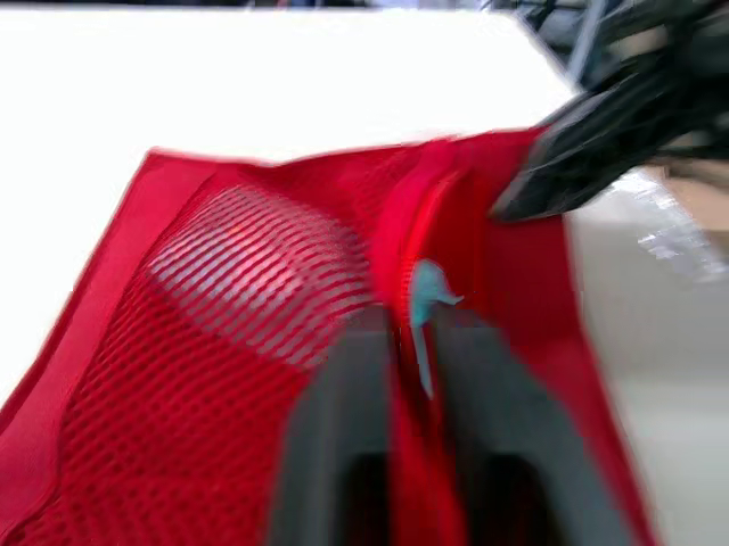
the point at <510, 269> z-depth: 150 millimetres
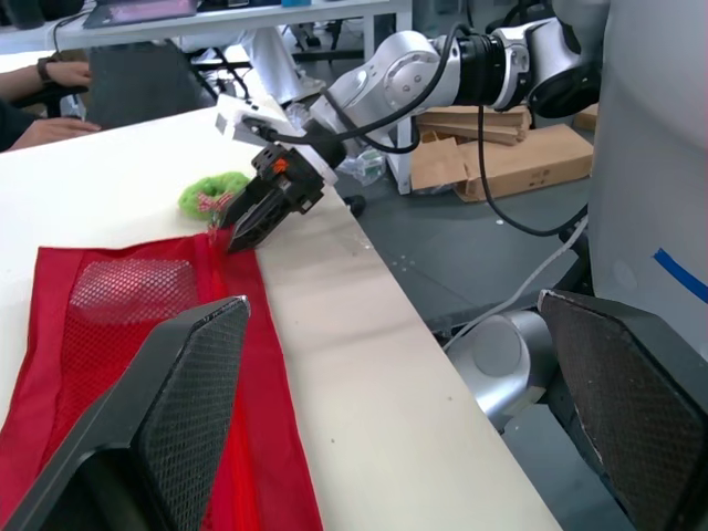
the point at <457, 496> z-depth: 234 millimetres
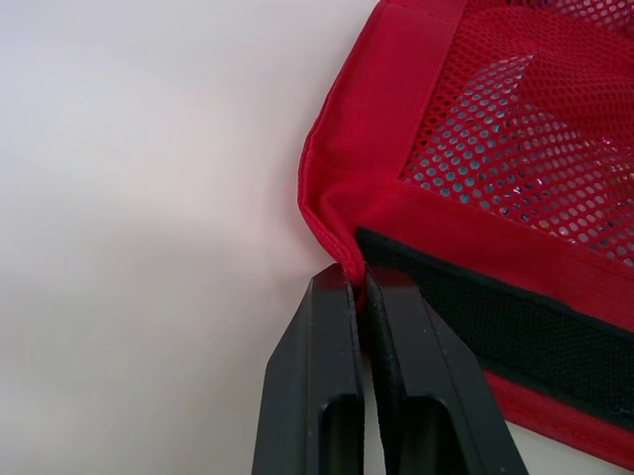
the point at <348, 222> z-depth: 100 millimetres
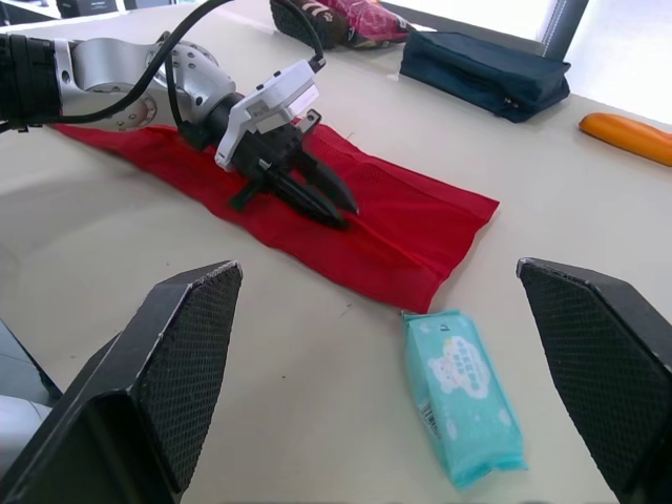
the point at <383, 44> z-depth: 682 millimetres
